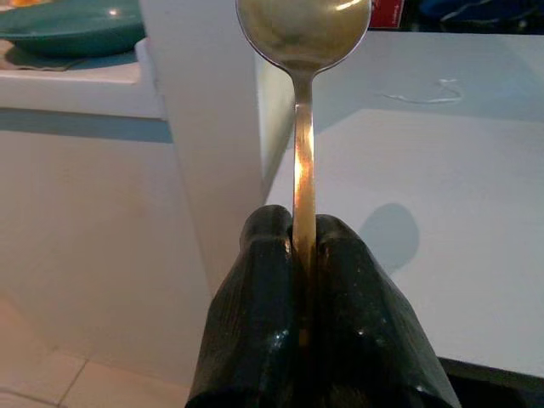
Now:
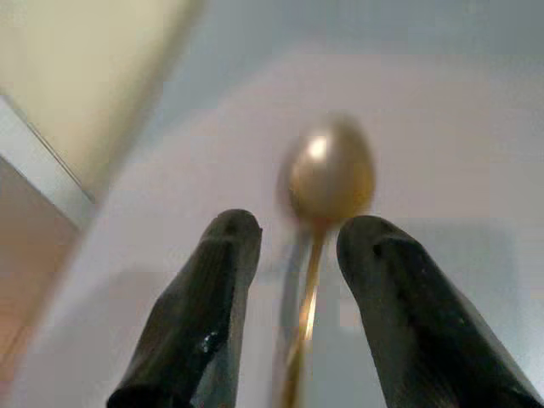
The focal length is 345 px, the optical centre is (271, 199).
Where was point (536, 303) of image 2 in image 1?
[511, 185]
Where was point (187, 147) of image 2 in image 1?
[323, 137]
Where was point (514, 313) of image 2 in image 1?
[500, 188]
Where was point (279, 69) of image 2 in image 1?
[363, 108]
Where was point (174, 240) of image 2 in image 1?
[328, 167]
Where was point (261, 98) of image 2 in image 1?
[357, 119]
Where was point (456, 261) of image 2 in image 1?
[470, 172]
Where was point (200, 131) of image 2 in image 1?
[328, 132]
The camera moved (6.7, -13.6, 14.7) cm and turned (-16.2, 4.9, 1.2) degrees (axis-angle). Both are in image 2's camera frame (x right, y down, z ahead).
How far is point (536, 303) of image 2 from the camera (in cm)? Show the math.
Same point in image 1: (511, 185)
Lens distortion: small
Corrected for the turn = (511, 185) rotated by (16.2, -4.9, -1.2) degrees = (479, 82)
Disparity in y = 82 - 303 = -221 px
Pixels from centre = 82 - 199 = -117 px
Depth = (focal length * move down - pixels from centre * move ahead) / disparity = (345 * (-13.6) - (-117) * 14.7) / (-221) = (-4692 - (-1719.9)) / (-221) = -2972.1 / (-221) = 13.4 cm
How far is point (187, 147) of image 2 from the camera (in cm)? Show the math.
Same point in image 1: (323, 137)
Lens distortion: small
Corrected for the turn = (323, 137) rotated by (16.2, -4.9, -1.2) degrees = (294, 28)
Disparity in y = 28 - 147 = -119 px
Pixels from centre = 28 - 199 = -171 px
Depth = (focal length * move down - pixels from centre * move ahead) / disparity = (345 * (-13.6) - (-171) * 14.7) / (-119) = (-4692 - (-2513.7)) / (-119) = -2178.3 / (-119) = 18.3 cm
